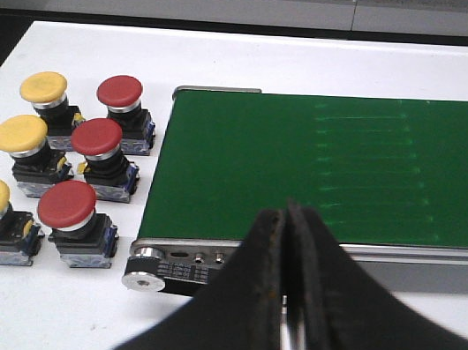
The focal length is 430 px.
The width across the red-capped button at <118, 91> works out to 36 mm.
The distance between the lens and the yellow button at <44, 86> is 372 mm.
